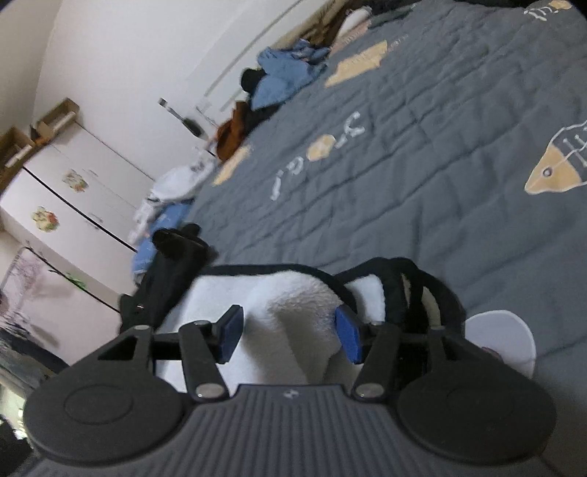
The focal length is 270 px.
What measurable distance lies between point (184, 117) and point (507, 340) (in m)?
2.22

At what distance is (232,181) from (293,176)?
0.34 metres

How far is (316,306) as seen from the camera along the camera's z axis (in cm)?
13.5

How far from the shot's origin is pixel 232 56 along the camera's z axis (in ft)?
4.45

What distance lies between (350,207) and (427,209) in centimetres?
10.1

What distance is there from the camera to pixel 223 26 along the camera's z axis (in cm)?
121.8

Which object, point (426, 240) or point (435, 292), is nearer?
point (435, 292)

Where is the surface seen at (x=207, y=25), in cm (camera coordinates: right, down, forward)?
(-52.1, -136.9, 121.3)

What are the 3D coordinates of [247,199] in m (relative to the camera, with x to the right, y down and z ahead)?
(-0.092, -0.098, 0.559)

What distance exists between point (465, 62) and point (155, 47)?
1964mm

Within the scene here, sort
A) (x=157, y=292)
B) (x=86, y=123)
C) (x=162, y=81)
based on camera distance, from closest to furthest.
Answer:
(x=157, y=292) → (x=162, y=81) → (x=86, y=123)

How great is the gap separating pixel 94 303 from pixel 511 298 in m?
2.62

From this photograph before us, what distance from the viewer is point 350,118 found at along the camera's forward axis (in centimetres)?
40.4

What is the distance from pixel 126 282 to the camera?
184.7 cm

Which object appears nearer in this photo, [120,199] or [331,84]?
[331,84]

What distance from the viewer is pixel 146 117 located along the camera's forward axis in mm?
1836

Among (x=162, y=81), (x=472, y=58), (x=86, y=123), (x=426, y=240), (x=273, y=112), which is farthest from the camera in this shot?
(x=86, y=123)

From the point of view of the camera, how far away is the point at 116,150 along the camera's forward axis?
211.9 centimetres

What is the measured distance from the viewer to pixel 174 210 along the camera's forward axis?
1151mm

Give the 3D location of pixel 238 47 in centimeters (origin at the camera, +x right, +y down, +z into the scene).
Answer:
(-31.8, -120.3, 130.4)

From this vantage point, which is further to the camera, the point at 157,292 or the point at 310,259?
the point at 157,292

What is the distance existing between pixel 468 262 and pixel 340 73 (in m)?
0.69

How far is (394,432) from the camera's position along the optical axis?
4.4 cm
